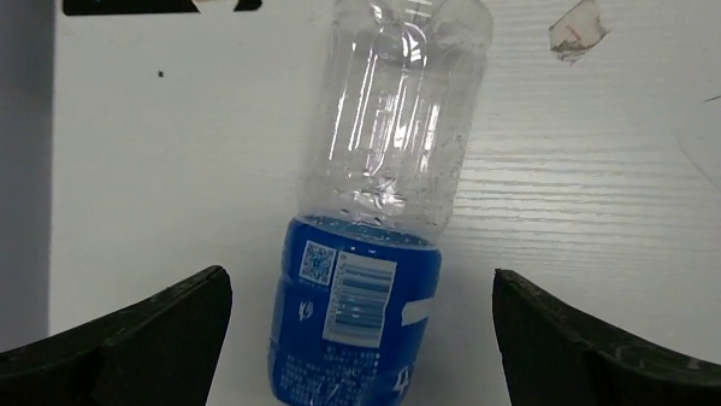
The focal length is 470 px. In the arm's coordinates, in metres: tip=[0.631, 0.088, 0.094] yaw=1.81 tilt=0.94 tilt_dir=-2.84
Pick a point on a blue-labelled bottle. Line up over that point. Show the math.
Blue-labelled bottle: at (411, 34)
Where the gripper would land: (364, 276)
Gap right in the image ≈ 0.015 m
Gap up in the image ≈ 0.104 m
Image right, in the arm's axes = (cos(yaw), sin(yaw)) = (cos(1.81), sin(1.81)) = (-0.237, 0.972)
Image up, in the arm's axes = (-sin(yaw), cos(yaw)) = (-0.972, -0.237)
Move = gap right × image right + gap up × image up = 0.015 × (-0.237, 0.972) + 0.104 × (-0.972, -0.237) = (-0.105, -0.010) m
Target = tip + move = (0.631, 0.088) + (-0.105, -0.010) = (0.526, 0.078) m
Length of the move = √((-0.105)² + (-0.010)²) = 0.105 m
Already lined up (within 0.02 m)? 0.105 ≥ 0.02, so no
